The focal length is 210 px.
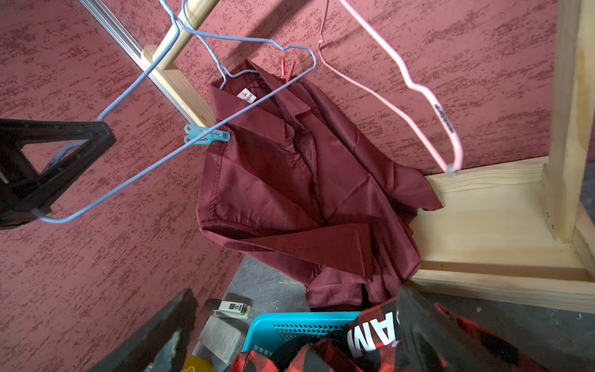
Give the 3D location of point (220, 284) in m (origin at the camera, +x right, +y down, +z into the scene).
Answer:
(-0.277, 0.360, 0.784)

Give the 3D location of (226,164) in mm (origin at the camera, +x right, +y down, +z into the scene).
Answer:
(-86, -21, 265)

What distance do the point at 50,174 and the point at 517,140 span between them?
26.51 inches

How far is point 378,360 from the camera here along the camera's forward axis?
10.09 inches

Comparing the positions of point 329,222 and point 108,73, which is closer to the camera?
point 329,222

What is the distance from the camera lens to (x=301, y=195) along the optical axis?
1.305 ft

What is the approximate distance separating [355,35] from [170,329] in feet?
1.544

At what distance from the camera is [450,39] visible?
0.344 m

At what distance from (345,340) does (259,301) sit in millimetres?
380

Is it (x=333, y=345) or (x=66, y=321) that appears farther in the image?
(x=66, y=321)

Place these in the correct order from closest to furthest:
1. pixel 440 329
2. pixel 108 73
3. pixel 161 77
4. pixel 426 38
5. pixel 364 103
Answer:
1. pixel 440 329
2. pixel 426 38
3. pixel 161 77
4. pixel 364 103
5. pixel 108 73

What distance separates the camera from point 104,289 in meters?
0.550

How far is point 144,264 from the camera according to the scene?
62.0 centimetres

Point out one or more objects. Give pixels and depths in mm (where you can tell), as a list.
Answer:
- red clothespin (287, 76): 442 mm
- bare pink hanger (445, 123)

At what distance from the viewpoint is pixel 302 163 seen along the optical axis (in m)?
0.403

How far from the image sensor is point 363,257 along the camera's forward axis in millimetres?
342

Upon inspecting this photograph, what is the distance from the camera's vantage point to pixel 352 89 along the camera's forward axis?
18.30 inches

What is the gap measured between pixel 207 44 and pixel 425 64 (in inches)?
18.43
